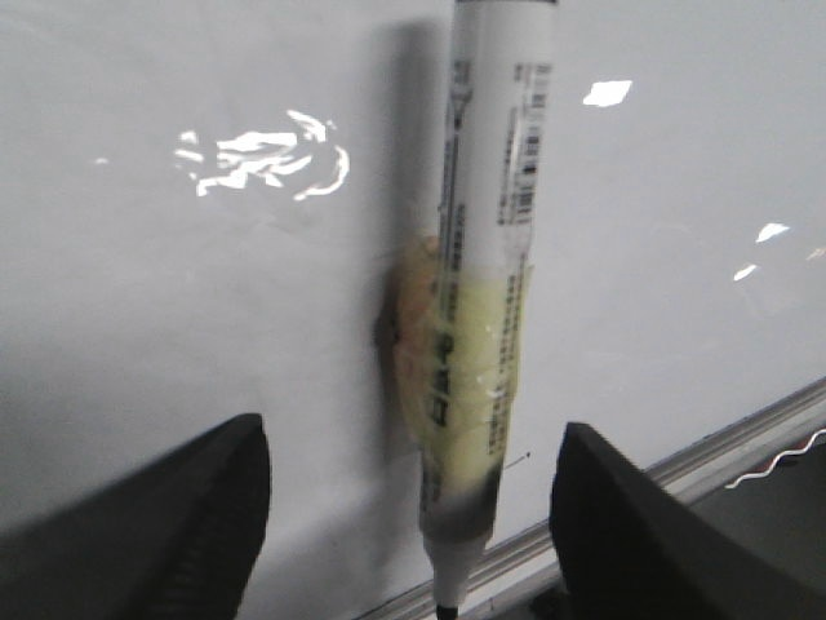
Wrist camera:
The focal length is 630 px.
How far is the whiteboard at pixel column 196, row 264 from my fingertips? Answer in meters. 0.052
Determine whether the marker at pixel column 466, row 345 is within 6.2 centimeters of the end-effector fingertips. yes
